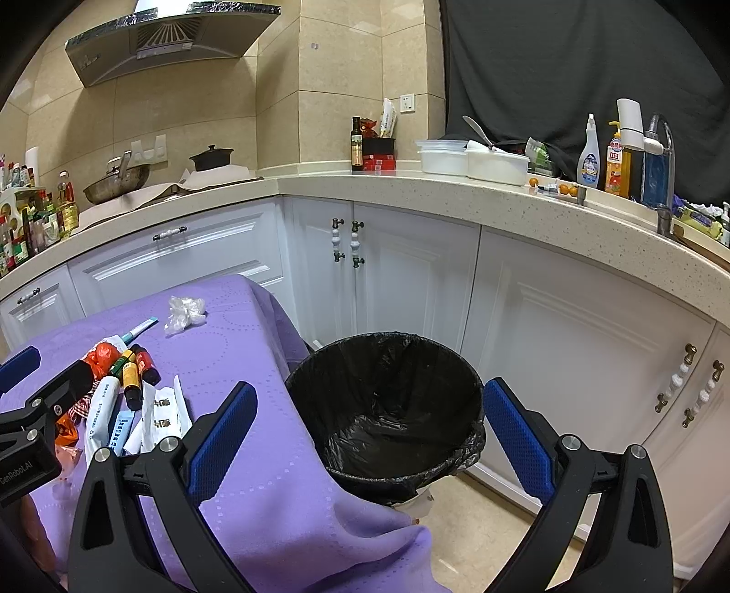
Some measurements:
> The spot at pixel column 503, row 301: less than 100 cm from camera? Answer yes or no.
yes
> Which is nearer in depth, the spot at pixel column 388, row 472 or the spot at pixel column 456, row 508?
the spot at pixel column 388, row 472
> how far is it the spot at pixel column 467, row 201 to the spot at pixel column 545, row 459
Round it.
about 41 cm
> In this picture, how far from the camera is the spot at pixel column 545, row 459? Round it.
about 6 cm
